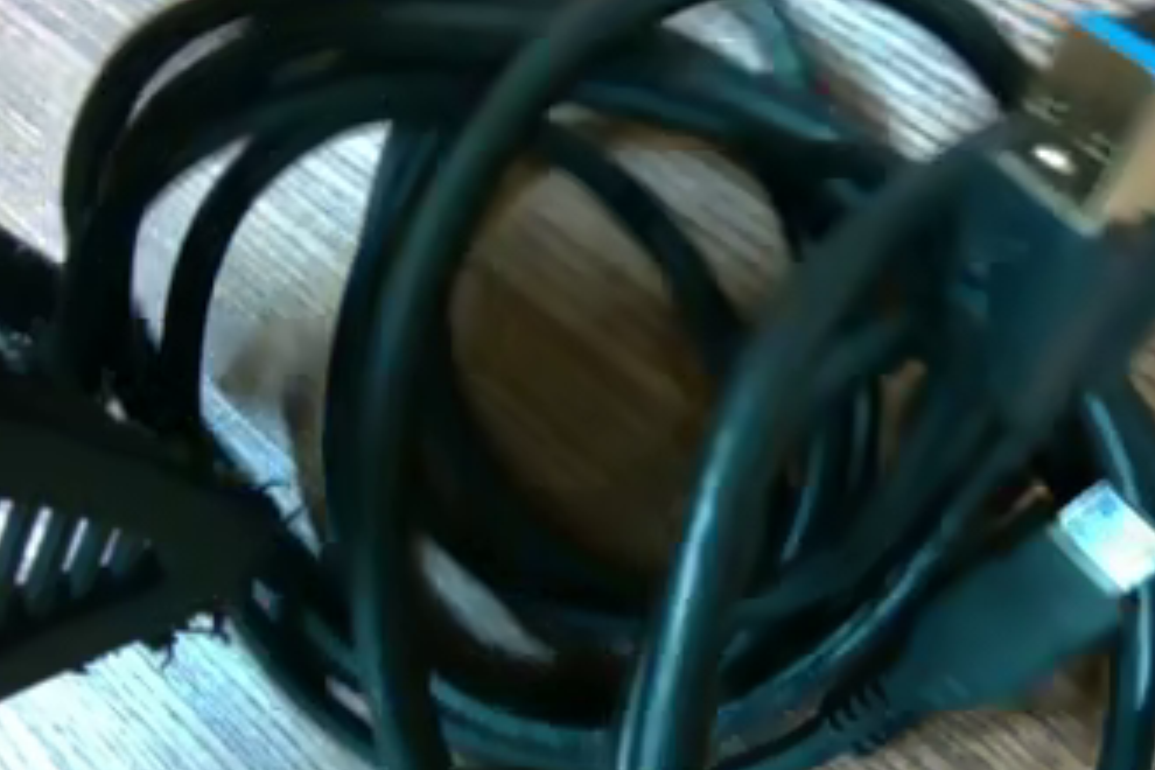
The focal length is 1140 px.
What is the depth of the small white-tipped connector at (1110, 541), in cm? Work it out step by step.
True size ≈ 1.1 cm
Endpoints: (1072, 503), (1149, 580)
Size in the image = sqrt((1149 - 1072)^2 + (580 - 503)^2) = 109 px
Depth = focal length * true size / size in the image = 1140 * 1.1 / 109 = 11.5 cm
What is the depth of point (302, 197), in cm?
18.2
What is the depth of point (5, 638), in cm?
12.4
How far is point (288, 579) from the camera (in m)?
0.16
